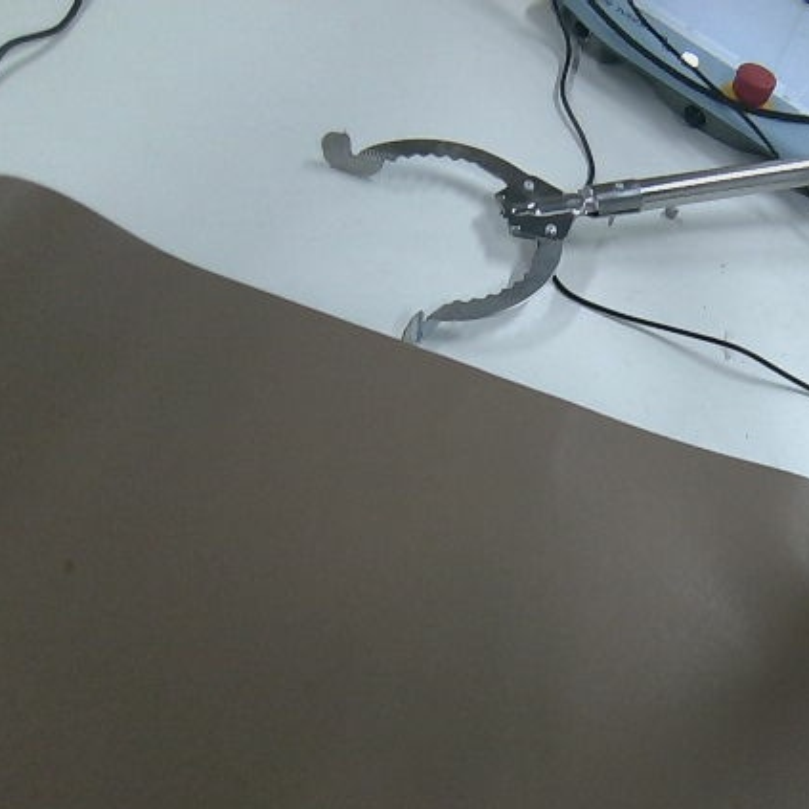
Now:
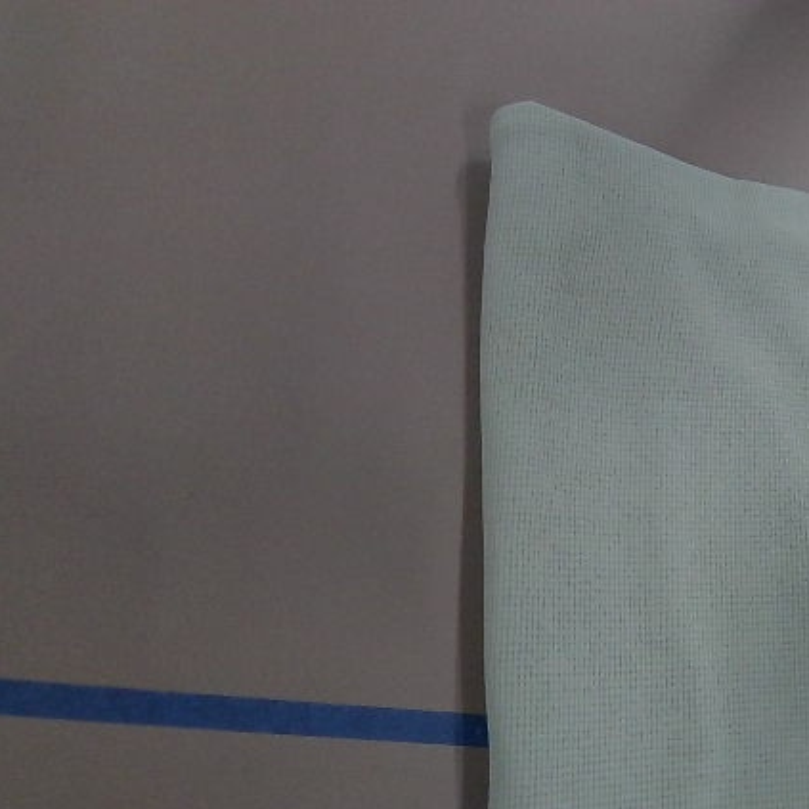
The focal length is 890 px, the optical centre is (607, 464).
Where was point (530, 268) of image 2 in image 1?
out of view
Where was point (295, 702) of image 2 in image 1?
out of view
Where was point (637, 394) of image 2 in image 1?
out of view
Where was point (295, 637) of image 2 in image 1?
out of view
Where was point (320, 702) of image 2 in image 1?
out of view
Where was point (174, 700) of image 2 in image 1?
out of view
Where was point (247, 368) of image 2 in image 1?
out of view
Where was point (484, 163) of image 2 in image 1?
out of view
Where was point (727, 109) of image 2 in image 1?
out of view
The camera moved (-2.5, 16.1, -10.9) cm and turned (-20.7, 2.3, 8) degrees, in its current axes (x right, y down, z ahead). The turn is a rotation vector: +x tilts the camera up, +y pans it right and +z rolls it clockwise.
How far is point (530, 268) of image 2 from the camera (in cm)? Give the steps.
In image 1: out of view, so can't triangulate
Depth ≈ 33.5 cm
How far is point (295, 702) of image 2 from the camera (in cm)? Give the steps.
In image 1: out of view, so can't triangulate
Depth ≈ 27.1 cm
